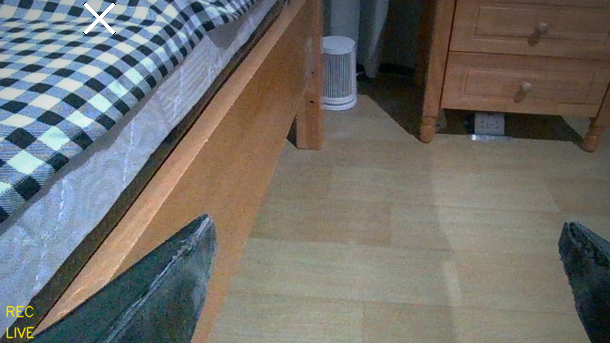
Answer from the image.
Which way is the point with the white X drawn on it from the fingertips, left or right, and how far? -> 213 mm to the left
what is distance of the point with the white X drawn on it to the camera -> about 356 mm
